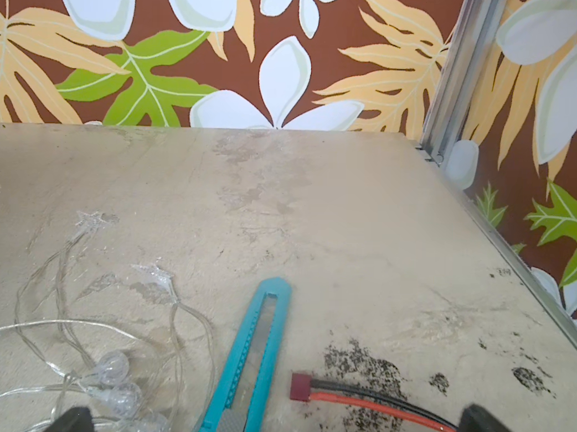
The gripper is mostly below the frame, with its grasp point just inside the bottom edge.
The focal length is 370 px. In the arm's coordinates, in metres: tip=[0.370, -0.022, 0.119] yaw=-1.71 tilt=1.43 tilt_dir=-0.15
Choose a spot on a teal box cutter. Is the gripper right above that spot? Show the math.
Teal box cutter: at (233, 403)
Going straight down, the gripper lands: below the image
Error right in the image ≈ -0.016 m
Error up in the image ≈ 0.063 m
Image right, in the arm's axes = (cos(yaw), sin(yaw)) = (cos(-1.71), sin(-1.71)) = (-0.139, -0.990)
Image up, in the arm's axes = (-sin(yaw), cos(yaw)) = (0.990, -0.139)
Move = error right × image right + error up × image up = -0.016 × (-0.139, -0.990) + 0.063 × (0.990, -0.139) = (0.065, 0.007) m
Goal = tip + move = (0.370, -0.022) + (0.065, 0.007) = (0.435, -0.015) m
Distance to move = √(0.065² + 0.007²) = 0.065 m
Lined up (within 0.02 m)? 0.065 ≥ 0.02, so no
